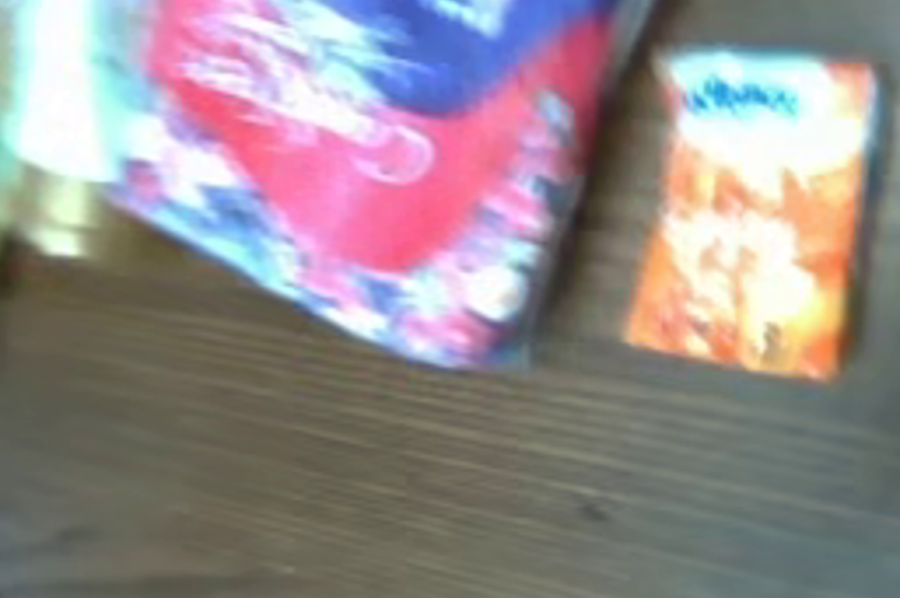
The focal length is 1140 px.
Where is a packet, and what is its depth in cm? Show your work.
Position in the image: (747, 264)
Edge pixels: (733, 365), (775, 53)
Apparent size = √((775 - 733)² + (365 - 53)²) = 315 px
Real size ≈ 7.3 cm
Distance from the camera = focal length × real size / apparent size = 1140 × 7.3 / 315 = 26.4 cm
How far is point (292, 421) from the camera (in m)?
0.361
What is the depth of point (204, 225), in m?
0.300
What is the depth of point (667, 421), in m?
0.307
